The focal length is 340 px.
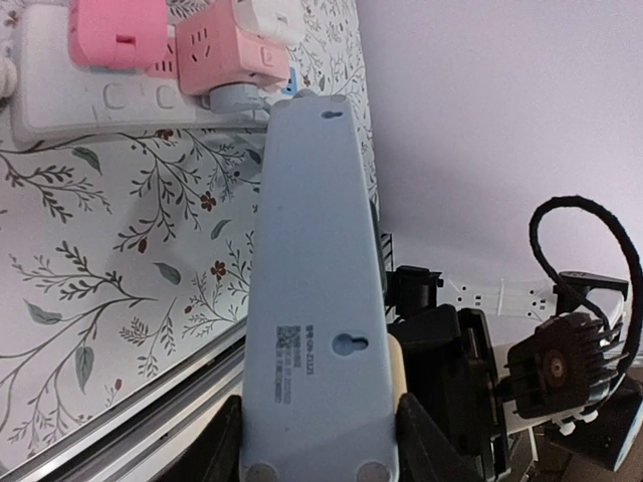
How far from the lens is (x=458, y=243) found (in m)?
0.724

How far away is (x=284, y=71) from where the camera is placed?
22.9cm

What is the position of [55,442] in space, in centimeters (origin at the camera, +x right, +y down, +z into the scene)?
(-17.2, 13.5, 14.9)

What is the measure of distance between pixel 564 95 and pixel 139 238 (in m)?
0.763

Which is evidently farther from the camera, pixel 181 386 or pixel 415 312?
pixel 415 312

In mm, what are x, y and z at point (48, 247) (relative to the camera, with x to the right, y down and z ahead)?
(-163, 7, 163)

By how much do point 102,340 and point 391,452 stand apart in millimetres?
205

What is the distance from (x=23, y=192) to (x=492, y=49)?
0.777 meters

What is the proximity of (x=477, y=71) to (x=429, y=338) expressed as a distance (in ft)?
2.163

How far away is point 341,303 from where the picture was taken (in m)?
0.105

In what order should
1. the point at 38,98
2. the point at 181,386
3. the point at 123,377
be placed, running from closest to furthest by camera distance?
1. the point at 38,98
2. the point at 123,377
3. the point at 181,386

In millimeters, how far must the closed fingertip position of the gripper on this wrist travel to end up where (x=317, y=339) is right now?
23

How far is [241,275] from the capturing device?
0.331 m

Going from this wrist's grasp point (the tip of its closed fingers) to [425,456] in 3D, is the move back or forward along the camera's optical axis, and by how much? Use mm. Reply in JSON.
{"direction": "back", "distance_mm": 30}

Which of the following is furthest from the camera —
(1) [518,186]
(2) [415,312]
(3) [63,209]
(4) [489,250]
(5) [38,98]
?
(4) [489,250]

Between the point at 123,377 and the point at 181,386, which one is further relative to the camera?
the point at 181,386

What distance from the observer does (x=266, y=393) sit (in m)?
0.091

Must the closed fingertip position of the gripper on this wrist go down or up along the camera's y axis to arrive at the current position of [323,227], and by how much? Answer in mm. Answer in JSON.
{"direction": "up", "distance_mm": 56}

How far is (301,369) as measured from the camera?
9.4 centimetres

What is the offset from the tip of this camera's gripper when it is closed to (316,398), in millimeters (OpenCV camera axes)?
(-1, -7, -4)

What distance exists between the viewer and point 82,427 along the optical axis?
0.558ft

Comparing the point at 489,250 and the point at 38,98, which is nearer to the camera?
the point at 38,98

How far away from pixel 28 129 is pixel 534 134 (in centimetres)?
77.1

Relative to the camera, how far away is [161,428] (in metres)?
0.230

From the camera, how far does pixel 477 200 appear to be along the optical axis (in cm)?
68.2

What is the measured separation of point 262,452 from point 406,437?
0.127ft

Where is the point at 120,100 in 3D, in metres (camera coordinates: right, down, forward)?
(-0.122, -0.083, 0.176)
